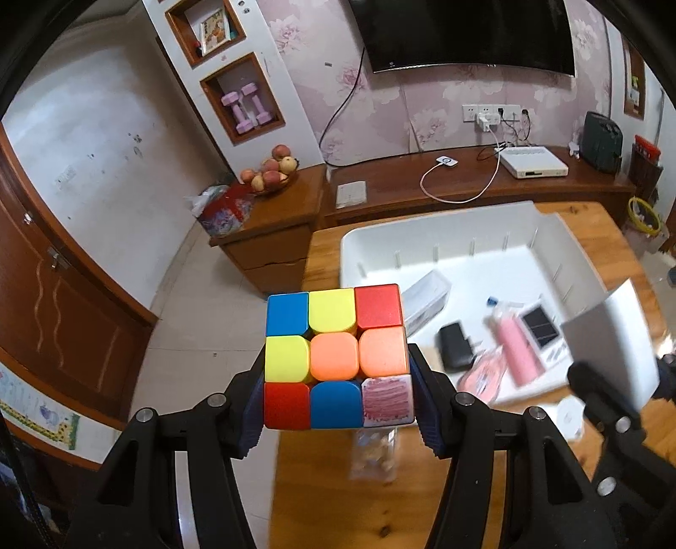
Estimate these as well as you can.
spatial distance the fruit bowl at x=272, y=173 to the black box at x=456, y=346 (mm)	949
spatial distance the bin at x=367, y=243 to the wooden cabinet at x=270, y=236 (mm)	705
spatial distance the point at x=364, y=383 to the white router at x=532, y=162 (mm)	1266
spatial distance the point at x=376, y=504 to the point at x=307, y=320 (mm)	258
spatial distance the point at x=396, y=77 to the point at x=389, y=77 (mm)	32
